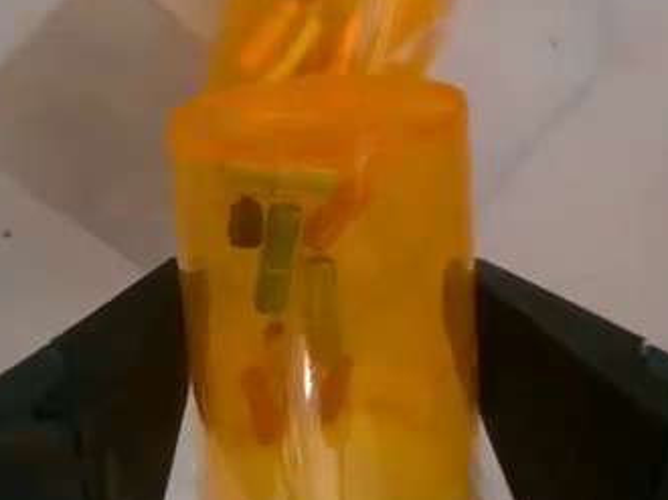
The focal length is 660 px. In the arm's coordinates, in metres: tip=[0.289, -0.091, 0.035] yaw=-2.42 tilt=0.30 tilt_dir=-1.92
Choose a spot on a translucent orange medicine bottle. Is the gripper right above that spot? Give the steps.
Translucent orange medicine bottle: at (320, 272)
Spot straight below the gripper: (337, 291)
Offset right in the image ≈ -0.008 m
Offset up in the image ≈ 0.010 m
Image right, in the arm's axes = (cos(yaw), sin(yaw)) = (cos(-2.42), sin(-2.42)) = (-0.751, -0.661)
Image up, in the arm's axes = (-sin(yaw), cos(yaw)) = (0.661, -0.751)
Move = offset right × image right + offset up × image up = -0.008 × (-0.751, -0.661) + 0.010 × (0.661, -0.751) = (0.013, -0.002) m
Goal = tip + move = (0.289, -0.091) + (0.013, -0.002) = (0.302, -0.093) m
Length of the move = √(0.013² + (-0.002)²) = 0.013 m
Lined up (within 0.02 m)? 0.013 < 0.02, so yes
